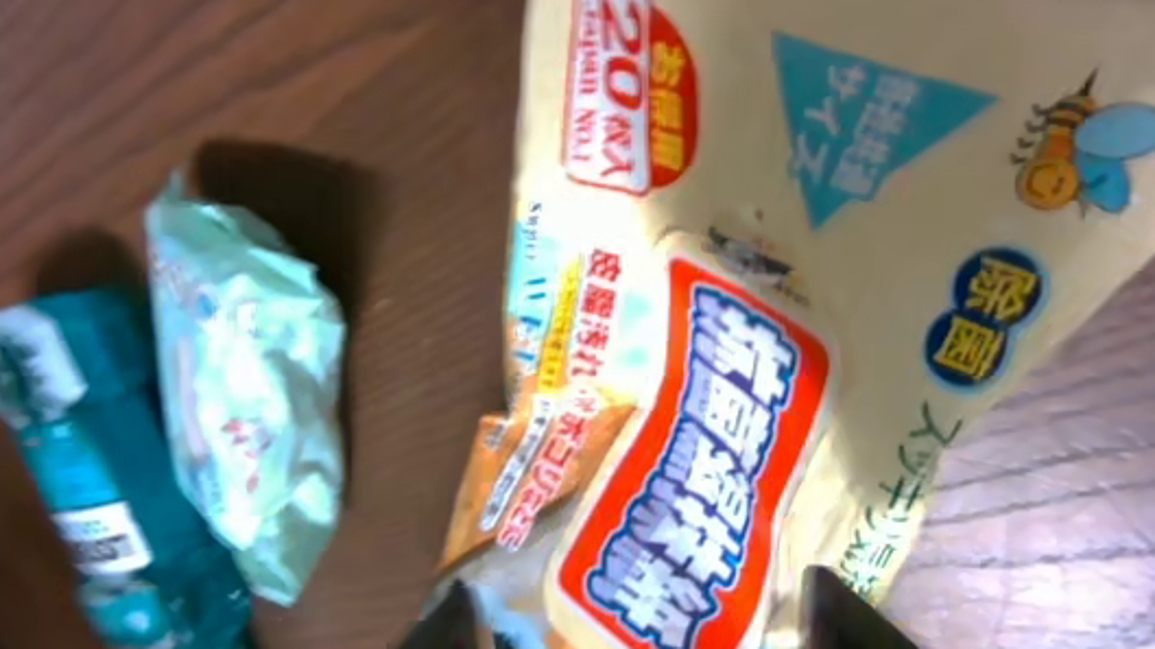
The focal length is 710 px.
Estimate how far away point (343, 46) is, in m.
0.185
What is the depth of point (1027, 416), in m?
0.148
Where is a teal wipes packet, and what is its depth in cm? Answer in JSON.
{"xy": [249, 326], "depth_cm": 18.4}
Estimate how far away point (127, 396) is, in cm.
23.5
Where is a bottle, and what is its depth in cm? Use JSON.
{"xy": [55, 352], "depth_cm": 22.2}
